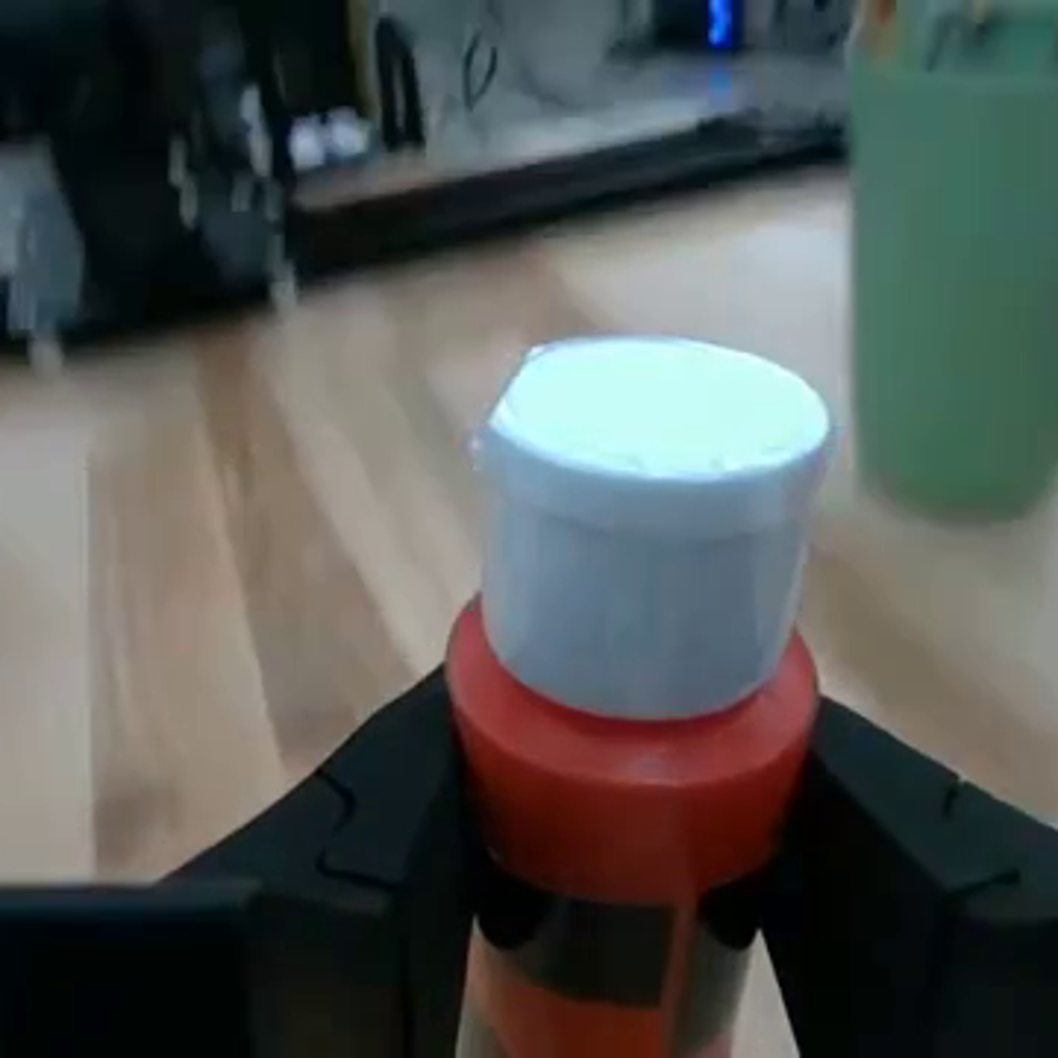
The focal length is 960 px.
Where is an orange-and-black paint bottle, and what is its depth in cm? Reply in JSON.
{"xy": [633, 692], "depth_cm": 7.5}
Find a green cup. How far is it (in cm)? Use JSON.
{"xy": [1033, 136], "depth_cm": 19.9}
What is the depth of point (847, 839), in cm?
7.2
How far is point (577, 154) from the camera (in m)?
0.55
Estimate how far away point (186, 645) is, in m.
0.27
